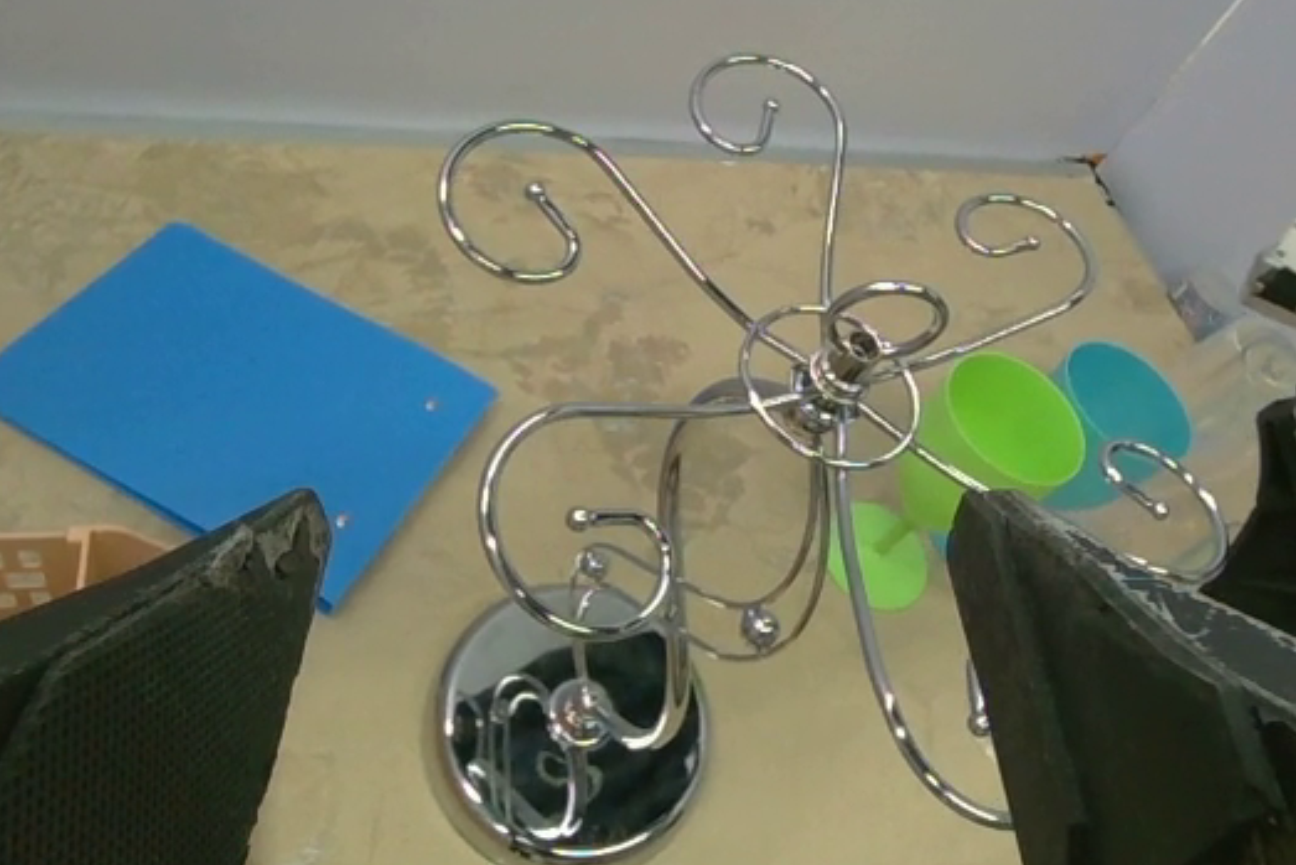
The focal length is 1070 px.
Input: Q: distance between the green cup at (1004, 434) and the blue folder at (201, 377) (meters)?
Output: 0.440
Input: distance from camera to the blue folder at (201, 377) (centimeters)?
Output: 58.3
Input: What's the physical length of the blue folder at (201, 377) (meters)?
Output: 0.224
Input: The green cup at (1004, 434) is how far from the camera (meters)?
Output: 0.575
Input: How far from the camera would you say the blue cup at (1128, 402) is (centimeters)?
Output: 64.0
